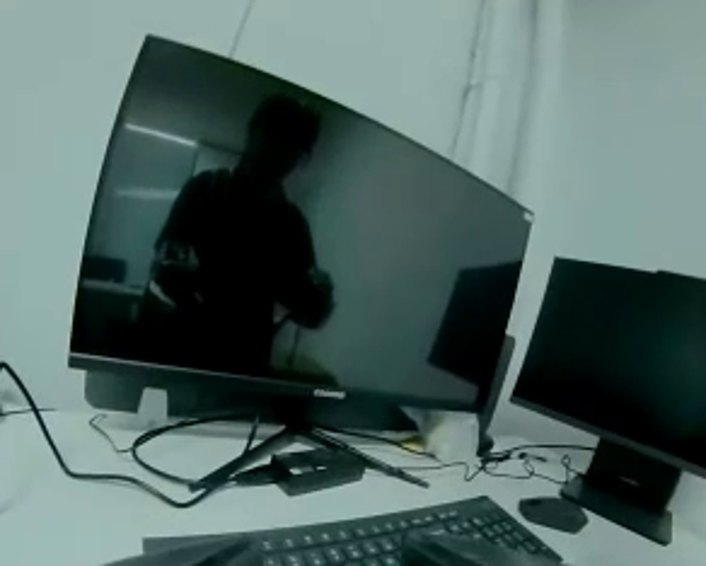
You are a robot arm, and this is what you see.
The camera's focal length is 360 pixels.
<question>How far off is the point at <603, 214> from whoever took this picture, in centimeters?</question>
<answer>92.7</answer>
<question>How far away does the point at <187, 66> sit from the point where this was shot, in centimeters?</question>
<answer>35.6</answer>
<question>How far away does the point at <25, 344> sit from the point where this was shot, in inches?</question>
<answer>16.8</answer>
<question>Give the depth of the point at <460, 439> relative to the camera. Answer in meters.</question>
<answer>0.576</answer>
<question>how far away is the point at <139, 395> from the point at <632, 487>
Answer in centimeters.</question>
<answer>86.3</answer>
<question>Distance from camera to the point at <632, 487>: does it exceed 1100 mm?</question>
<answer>no</answer>
